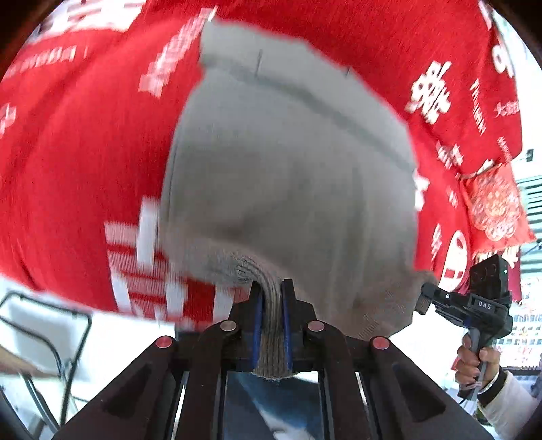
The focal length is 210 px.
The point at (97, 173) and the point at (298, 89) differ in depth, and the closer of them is the point at (97, 173).
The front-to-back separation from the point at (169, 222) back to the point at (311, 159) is 4.8 centimetres.
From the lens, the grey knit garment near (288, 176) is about 20.9 centimetres away.
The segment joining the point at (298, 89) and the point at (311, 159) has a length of 10.1 centimetres.
